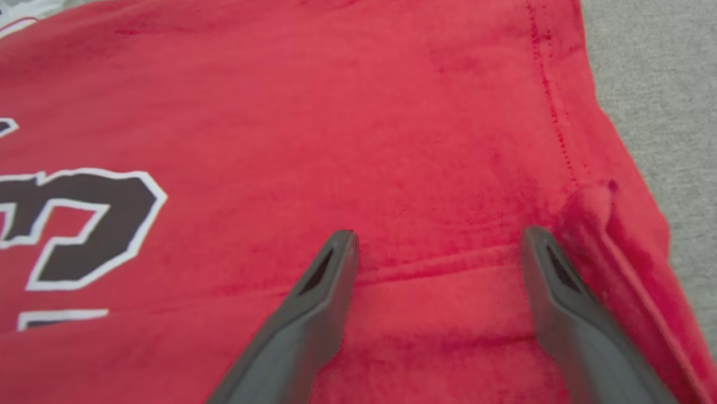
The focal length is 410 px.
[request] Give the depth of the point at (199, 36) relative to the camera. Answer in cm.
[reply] 19.6 centimetres
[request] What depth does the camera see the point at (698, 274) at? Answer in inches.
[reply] 3.4 inches
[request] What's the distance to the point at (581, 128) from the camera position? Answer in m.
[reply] 0.115 metres
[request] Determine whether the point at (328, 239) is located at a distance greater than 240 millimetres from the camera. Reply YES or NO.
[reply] NO
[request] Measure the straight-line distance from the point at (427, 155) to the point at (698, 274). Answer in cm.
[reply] 7.8 centimetres
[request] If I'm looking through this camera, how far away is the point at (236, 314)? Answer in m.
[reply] 0.107 metres
